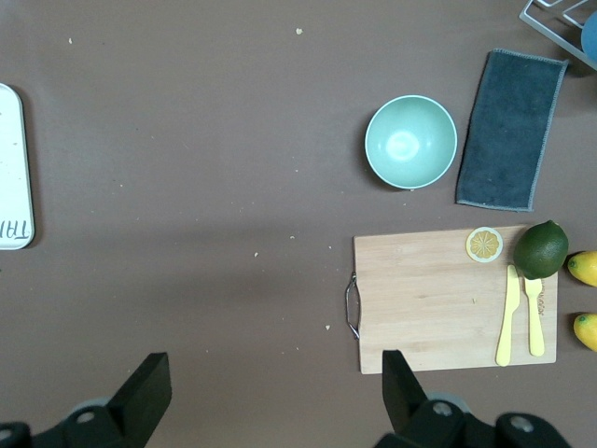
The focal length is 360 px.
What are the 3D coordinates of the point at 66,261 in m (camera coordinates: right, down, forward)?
(-0.396, 0.062, 0.606)

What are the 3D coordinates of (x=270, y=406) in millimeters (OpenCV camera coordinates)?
(-52, 319, 632)

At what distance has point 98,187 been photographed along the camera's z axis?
0.590 meters

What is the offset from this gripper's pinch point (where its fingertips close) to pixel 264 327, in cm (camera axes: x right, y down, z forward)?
(-5.1, 11.3, 45.0)

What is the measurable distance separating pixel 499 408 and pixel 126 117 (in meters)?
0.796

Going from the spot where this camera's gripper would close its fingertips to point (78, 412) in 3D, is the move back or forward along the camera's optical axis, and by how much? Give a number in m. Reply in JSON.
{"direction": "back", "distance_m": 0.060}

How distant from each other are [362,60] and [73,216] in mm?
534

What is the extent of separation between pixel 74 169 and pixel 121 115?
0.120 m

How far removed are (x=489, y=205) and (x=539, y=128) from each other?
142 millimetres

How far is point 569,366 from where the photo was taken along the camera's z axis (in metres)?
0.610

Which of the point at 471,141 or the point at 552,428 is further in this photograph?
the point at 471,141

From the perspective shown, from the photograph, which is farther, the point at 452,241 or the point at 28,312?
the point at 28,312

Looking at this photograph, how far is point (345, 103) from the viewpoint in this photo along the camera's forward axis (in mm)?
568

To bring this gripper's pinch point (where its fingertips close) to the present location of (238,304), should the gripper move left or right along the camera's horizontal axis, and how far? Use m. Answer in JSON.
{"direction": "left", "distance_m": 0.095}

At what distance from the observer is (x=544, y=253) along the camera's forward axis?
0.520 meters

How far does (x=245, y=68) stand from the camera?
563 millimetres

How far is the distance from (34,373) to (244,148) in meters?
0.546

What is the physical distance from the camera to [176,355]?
24.54 inches

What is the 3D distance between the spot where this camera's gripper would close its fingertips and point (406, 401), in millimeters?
67

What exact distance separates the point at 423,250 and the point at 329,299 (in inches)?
6.82

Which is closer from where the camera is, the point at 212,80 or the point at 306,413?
the point at 212,80

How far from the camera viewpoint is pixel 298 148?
0.577 m

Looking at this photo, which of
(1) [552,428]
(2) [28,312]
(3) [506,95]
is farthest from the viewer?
(2) [28,312]

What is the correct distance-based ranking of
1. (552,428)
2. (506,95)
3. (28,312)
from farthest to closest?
(28,312)
(506,95)
(552,428)

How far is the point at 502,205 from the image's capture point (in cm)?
58.0

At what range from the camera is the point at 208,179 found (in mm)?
585

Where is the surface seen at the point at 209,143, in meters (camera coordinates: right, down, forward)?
(-0.146, -0.132, 0.578)
